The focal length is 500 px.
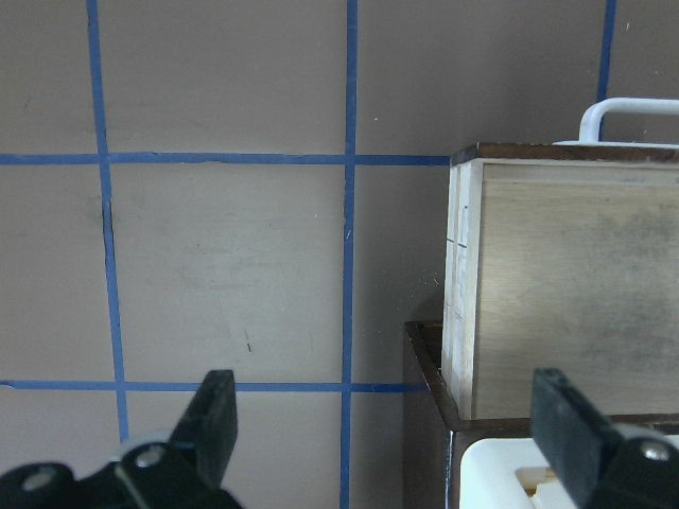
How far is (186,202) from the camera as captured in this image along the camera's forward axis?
48.8cm

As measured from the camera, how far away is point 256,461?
21.25 inches

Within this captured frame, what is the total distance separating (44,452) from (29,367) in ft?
0.322

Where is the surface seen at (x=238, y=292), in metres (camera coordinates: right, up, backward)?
(-0.112, -0.040, -0.506)

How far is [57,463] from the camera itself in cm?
9.8

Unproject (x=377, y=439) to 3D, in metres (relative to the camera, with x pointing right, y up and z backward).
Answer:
(0.031, -0.201, -0.536)

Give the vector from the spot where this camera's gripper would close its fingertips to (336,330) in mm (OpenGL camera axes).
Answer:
(-23, -41, -354)

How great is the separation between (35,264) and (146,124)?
184mm

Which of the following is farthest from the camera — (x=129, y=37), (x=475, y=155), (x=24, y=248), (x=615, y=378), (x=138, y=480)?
(x=24, y=248)

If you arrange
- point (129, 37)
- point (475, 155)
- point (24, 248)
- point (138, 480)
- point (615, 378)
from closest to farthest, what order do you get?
1. point (138, 480)
2. point (475, 155)
3. point (615, 378)
4. point (129, 37)
5. point (24, 248)

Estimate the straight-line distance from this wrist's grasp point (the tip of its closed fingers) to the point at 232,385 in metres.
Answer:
0.048

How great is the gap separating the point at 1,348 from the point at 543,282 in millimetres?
533

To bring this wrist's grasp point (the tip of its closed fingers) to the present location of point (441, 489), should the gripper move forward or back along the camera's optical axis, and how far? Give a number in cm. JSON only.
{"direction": "forward", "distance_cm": 17.9}

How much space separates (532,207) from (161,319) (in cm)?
37.2

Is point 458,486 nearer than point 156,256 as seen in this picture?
Yes

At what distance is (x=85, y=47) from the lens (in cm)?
46.2

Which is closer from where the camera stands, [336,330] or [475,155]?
[475,155]

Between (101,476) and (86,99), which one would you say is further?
(86,99)

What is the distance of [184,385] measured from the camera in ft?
1.716

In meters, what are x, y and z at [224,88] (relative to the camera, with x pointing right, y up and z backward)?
(-0.117, 0.156, -0.470)

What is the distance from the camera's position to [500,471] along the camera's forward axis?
287mm

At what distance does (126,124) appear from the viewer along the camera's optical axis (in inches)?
18.69

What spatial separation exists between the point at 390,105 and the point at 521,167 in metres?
0.170

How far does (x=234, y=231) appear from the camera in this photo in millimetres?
494

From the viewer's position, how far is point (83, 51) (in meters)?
0.463

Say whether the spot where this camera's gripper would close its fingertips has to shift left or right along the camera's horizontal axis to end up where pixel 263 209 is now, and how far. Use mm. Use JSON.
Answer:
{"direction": "left", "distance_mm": 95}

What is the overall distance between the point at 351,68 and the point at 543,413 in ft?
1.319
